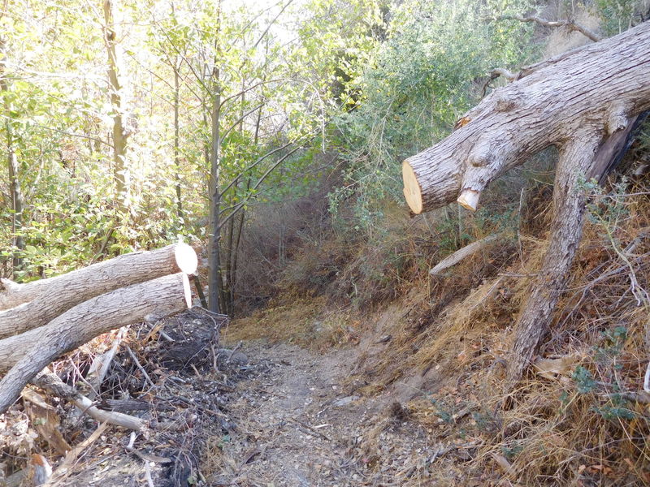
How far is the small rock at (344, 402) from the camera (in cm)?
503.9
